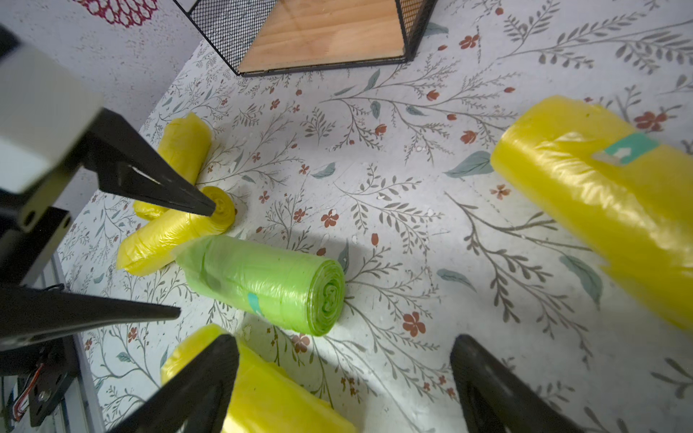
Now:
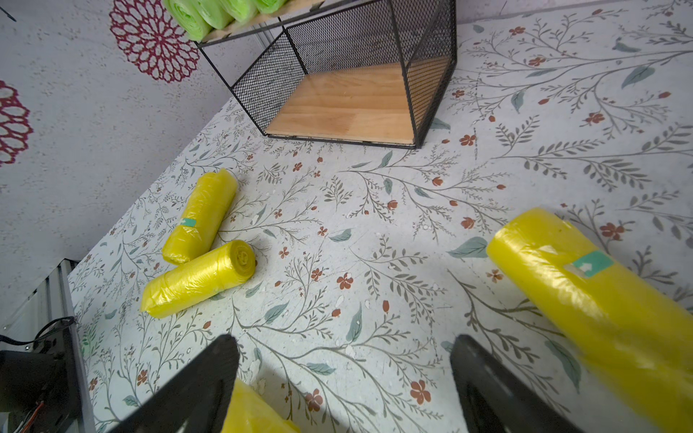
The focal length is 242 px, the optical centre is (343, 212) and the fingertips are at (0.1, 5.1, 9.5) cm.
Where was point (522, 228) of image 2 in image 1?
[537, 120]
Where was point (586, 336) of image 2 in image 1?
[616, 238]
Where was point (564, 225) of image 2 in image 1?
[593, 109]
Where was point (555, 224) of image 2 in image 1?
[580, 109]
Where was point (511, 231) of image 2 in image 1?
[522, 127]
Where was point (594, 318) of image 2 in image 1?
[630, 213]
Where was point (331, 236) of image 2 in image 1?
[314, 173]
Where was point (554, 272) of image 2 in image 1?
[578, 166]
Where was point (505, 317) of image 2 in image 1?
[512, 236]
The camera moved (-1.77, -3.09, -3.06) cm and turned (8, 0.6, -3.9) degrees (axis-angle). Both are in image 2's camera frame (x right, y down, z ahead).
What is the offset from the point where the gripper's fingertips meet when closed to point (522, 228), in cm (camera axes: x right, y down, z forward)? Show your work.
In image 1: (537, 120)
Lens distortion: small, but non-square pixels can throw off triangulation
Depth by eye ≈ 16.9 cm
Right of the camera = (x - centre x) * depth / focal length = (522 - 343) * 16.9 / 242 = 12.5 cm
Down from the camera = (y - centre y) * depth / focal length = (228 - 212) * 16.9 / 242 = 1.1 cm
Offset = (right, down, depth) - fingertips = (12.5, 1.1, 16.9) - (0.1, 5.1, 9.5) = (12.4, -4.0, 7.4) cm
If I closed now, would that point be between the fingertips? no
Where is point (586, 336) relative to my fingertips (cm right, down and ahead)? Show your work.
In image 1: (616, 238)
Lens distortion: small, but non-square pixels can throw off triangulation
Depth by eye ≈ 13.5 cm
Right of the camera ≈ 13.6 cm
Down from the camera ≈ 6.5 cm
Offset = (right, down, depth) - fingertips = (13.6, 6.5, 13.5) - (0.1, 5.1, 9.5) = (13.5, 1.4, 4.0) cm
If I closed now, would that point be between the fingertips? no
